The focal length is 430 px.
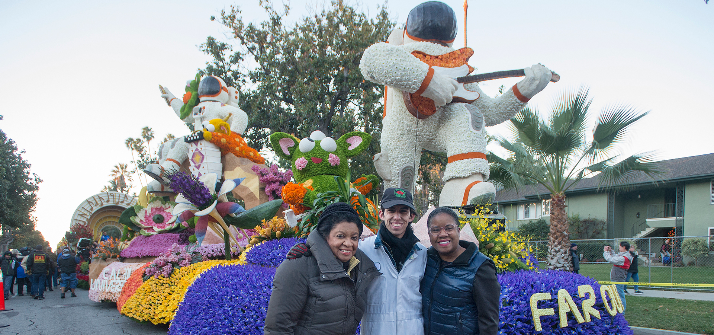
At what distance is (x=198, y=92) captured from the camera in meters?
10.9

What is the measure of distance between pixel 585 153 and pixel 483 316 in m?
7.46

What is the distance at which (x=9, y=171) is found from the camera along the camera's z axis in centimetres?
2317

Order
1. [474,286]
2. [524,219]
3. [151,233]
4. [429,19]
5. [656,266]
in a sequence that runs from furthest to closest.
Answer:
[524,219]
[656,266]
[151,233]
[429,19]
[474,286]

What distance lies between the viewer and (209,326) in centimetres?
377

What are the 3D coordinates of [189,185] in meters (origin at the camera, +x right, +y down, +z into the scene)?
(-2.26, 0.24, 5.82)

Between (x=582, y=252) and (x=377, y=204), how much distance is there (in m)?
14.0

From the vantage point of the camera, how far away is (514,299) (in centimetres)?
337

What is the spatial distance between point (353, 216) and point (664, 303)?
8105 mm

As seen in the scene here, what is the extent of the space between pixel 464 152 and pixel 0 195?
24.6 metres

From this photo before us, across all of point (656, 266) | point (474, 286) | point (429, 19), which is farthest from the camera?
point (656, 266)

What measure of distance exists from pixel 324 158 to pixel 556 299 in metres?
4.50

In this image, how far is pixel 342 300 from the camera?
1.96 m

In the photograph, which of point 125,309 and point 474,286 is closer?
point 474,286

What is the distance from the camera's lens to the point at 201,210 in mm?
5914

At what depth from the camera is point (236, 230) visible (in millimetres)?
7152

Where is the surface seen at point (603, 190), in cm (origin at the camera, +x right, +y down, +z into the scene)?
(1068, 101, 1862)

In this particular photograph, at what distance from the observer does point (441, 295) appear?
2.13 meters

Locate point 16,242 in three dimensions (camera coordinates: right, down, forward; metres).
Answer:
(-33.44, 7.35, 42.22)

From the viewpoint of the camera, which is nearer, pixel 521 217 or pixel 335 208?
pixel 335 208

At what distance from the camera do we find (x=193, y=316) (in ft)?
13.4

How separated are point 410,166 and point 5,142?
27.4m

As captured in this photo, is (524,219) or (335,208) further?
(524,219)
